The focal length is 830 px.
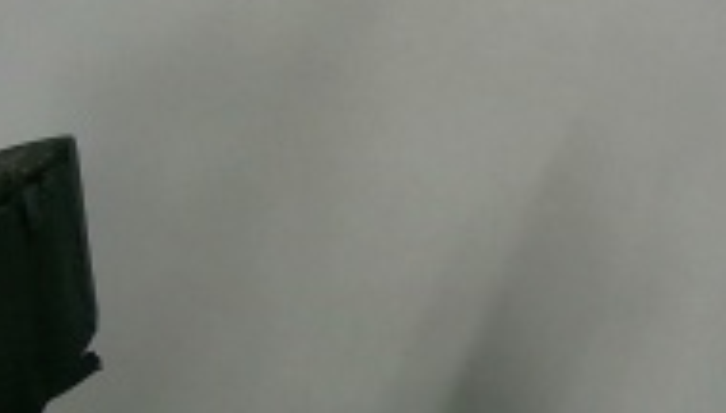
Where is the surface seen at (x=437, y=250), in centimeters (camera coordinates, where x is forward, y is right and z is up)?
(18.1, 1.6, -0.9)

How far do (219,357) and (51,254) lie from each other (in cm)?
9.3

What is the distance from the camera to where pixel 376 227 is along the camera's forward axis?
18.2 cm

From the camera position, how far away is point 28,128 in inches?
7.45

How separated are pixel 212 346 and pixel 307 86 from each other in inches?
2.44

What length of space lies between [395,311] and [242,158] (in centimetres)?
4.8

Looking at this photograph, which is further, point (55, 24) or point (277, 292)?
point (55, 24)

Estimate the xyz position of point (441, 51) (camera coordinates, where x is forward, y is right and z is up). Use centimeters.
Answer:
(19.6, 1.9, 3.7)

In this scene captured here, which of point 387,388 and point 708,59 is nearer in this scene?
point 387,388

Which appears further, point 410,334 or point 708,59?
point 708,59

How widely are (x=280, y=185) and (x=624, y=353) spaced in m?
0.082

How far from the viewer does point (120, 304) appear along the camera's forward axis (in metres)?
0.177

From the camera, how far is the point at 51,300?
8.5cm

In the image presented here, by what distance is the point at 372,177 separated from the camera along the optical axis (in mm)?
186

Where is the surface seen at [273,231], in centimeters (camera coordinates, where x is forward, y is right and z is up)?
(18.2, -1.9, -0.5)

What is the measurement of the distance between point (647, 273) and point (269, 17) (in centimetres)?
10.6

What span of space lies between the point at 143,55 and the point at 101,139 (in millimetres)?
23

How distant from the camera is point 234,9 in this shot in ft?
0.655

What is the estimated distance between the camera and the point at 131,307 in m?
0.177

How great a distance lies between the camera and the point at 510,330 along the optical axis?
0.575 feet

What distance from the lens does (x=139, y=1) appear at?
20.0 centimetres
